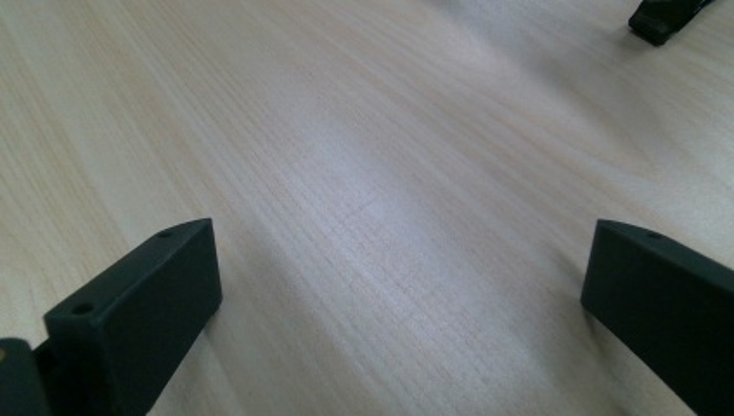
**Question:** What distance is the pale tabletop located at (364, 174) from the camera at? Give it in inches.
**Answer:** 5.9 in

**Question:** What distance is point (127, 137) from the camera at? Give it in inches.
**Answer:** 6.2 in

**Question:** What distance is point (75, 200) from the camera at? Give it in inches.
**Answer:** 5.6 in

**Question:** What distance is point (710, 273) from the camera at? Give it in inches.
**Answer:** 2.8 in

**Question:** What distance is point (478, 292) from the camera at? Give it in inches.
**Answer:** 5.1 in

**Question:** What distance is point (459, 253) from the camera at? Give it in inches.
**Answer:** 5.3 in

